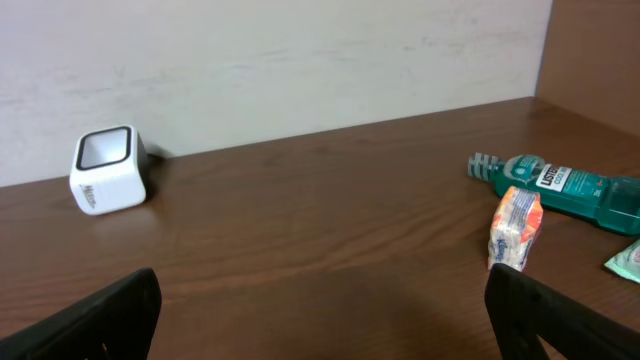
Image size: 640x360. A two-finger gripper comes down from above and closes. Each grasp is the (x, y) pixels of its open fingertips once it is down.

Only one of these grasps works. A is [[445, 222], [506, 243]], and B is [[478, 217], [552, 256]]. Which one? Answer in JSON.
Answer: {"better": "B", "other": "finger_hits_object"}

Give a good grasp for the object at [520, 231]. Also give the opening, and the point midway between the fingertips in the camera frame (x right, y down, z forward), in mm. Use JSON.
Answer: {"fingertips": [[482, 224], [550, 245]], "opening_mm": 58, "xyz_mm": [190, 54, 309]}

